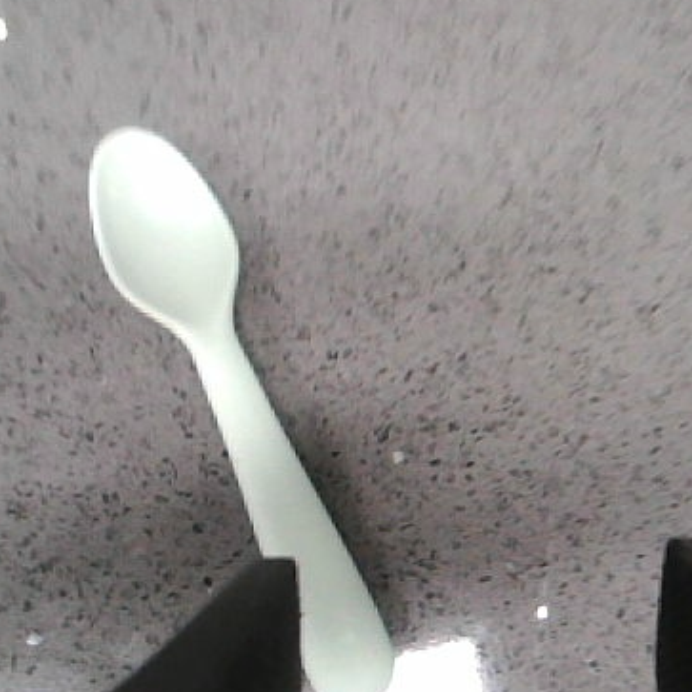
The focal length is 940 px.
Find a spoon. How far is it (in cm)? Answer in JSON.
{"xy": [164, 237], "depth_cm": 23.7}
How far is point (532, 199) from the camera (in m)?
0.27
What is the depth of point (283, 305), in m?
0.25
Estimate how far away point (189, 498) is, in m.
0.23
